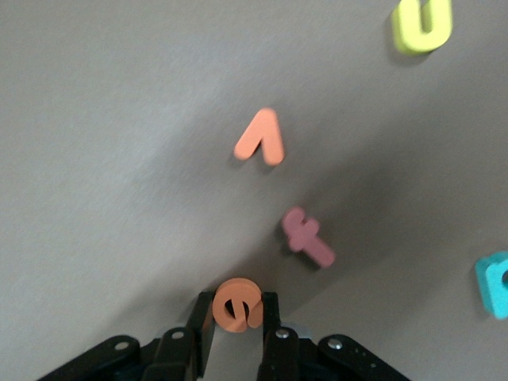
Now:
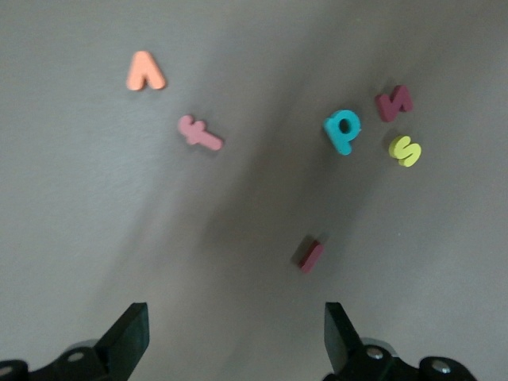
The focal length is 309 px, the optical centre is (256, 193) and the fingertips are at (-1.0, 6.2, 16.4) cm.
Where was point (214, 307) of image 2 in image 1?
out of view
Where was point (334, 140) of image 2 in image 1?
[489, 295]
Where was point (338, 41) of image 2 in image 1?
out of view
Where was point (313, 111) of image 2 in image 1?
[467, 244]
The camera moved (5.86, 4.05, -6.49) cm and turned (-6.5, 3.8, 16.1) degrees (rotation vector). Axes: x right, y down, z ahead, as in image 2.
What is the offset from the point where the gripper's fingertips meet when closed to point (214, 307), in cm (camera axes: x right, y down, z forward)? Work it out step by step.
In image 1: out of view, so can't triangulate
Depth by eye ~ 25.6 cm
Right of the camera = (x - centre x) * depth / focal length = (214 - 256) * 25.6 / 309 = -3.5 cm
Down from the camera = (y - centre y) * depth / focal length = (307 - 193) * 25.6 / 309 = 9.4 cm
Offset = (right, down, depth) - fingertips = (-3.5, 9.4, 25.6) - (-1.0, 6.2, 16.4) = (-2.5, 3.2, 9.2) cm
Between the fingers? no
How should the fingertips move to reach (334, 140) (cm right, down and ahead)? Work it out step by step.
In image 1: (489, 295)
Lens distortion: small
With the camera's turn undone = (489, 295) rotated by (6.5, -3.8, -16.1) degrees = (468, 193)
Disparity in x = 468 - 334 = 134 px
Pixels from centre = 468 - 256 = 212 px
Depth = (focal length * move right - pixels from centre * move ahead) / disparity = (309 * 5.86 - 212 * (-6.49)) / 134 = (1810.74 - (-1375.88)) / 134 = 3186.62 / 134 = 23.8 cm
Right of the camera = (x - centre x) * depth / focal length = (334 - 256) * 23.8 / 309 = 6.0 cm
Down from the camera = (y - centre y) * depth / focal length = (140 - 193) * 23.8 / 309 = -4.1 cm
Offset = (right, down, depth) - fingertips = (6.0, -4.1, 23.8) - (-1.0, 6.2, 16.4) = (7.0, -10.3, 7.4) cm
Between the fingers? no
